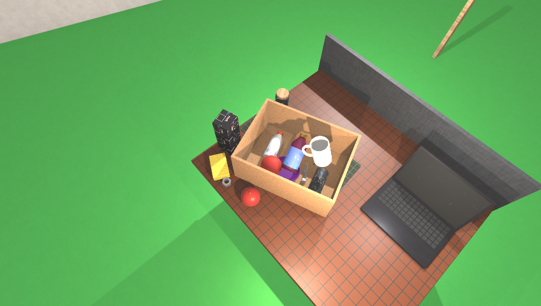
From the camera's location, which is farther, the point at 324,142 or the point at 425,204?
the point at 425,204

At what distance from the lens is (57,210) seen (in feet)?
6.28

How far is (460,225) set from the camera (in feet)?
3.64

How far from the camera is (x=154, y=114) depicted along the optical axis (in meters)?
2.28

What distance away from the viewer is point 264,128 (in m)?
1.33

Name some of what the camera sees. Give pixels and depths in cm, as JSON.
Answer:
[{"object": "laptop", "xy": [425, 206], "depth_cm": 117.6}, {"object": "sponge", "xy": [219, 166], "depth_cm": 121.5}, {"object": "bottle", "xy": [295, 154], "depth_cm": 111.7}, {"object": "mug", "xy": [319, 156], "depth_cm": 105.9}]

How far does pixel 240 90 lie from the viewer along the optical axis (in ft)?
7.87

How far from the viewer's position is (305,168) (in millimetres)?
1238

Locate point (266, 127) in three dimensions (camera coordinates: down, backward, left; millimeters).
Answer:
(-113, -1346, 16)

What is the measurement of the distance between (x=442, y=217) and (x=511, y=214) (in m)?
1.22

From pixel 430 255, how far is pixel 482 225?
1134mm

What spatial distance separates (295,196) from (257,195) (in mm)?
142

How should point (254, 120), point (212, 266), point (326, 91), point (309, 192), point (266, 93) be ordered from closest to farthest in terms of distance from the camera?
point (309, 192) → point (254, 120) → point (326, 91) → point (212, 266) → point (266, 93)

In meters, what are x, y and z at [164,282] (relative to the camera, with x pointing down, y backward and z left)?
(0.746, -1.723, 0.607)

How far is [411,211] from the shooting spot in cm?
116.5

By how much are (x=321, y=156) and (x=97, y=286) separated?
5.016 ft

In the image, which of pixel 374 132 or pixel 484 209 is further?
pixel 374 132

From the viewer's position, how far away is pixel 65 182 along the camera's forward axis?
6.571 feet
